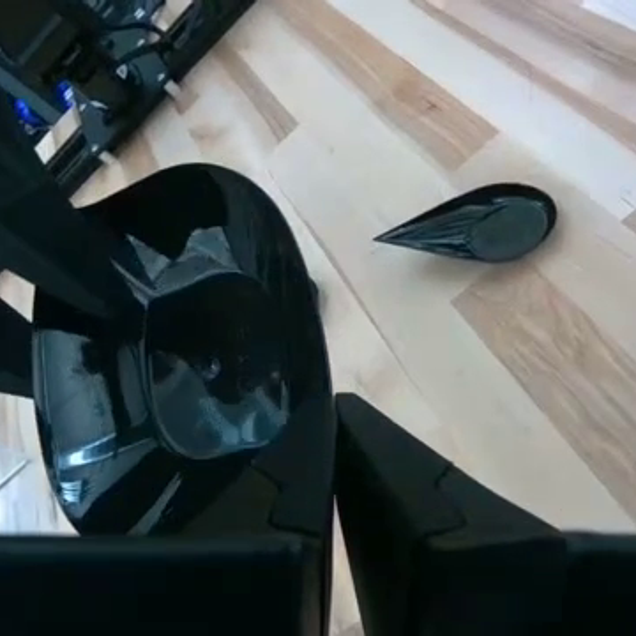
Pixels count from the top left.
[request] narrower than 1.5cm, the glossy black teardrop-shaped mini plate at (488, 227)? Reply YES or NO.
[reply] NO.
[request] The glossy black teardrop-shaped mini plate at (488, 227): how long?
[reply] 8.2cm.
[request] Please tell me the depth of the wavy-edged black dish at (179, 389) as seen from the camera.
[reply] 14.2cm.
